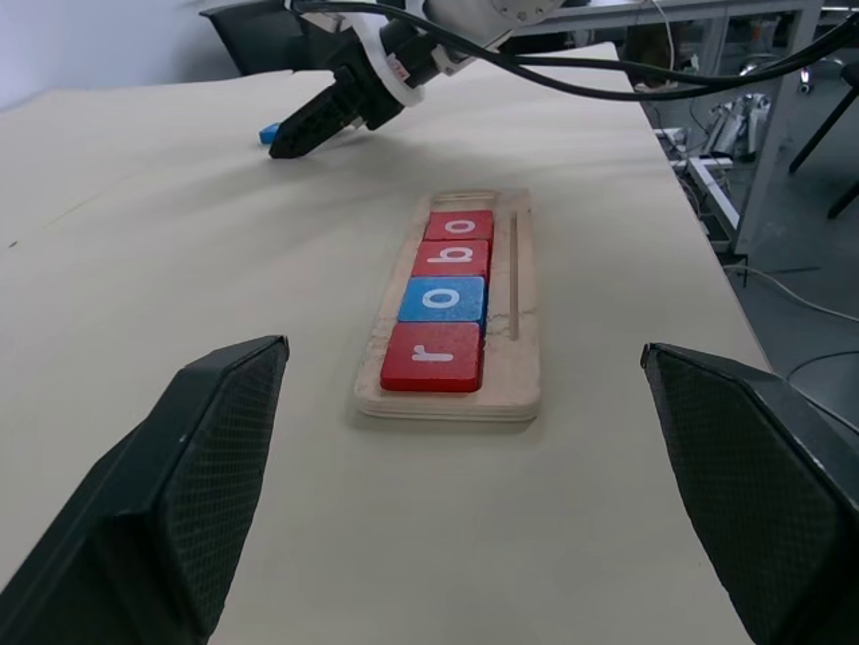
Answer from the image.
depth of the red block at (434,356)	17.6cm
the red block at (434,356) aperture needed	3.2cm
